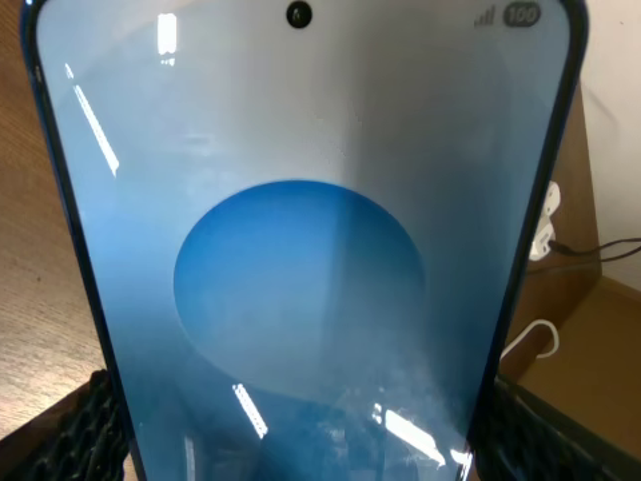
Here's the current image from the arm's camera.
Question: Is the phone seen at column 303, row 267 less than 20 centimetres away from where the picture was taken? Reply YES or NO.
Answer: YES

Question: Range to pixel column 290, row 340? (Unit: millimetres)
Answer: Depth: 81 millimetres.

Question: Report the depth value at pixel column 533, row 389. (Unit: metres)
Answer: Maybe 0.929 metres.

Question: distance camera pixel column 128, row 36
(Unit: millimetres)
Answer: Somewhere near 60 millimetres.

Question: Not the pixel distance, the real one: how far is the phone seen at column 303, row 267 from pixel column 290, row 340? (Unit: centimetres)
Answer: Close to 1.5 centimetres.

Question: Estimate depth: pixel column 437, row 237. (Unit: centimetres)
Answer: It's roughly 7.3 centimetres from the lens.

